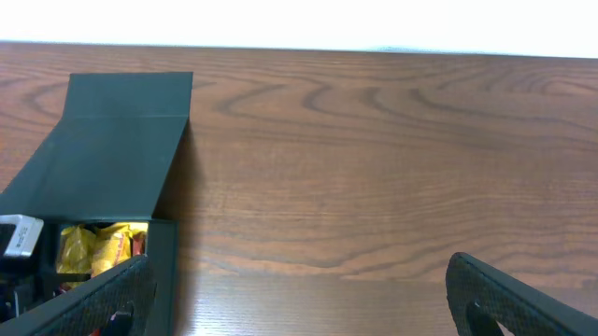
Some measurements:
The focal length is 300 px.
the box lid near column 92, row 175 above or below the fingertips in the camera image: Above.
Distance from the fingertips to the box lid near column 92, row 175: 39.6cm.
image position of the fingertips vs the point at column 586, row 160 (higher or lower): Lower.
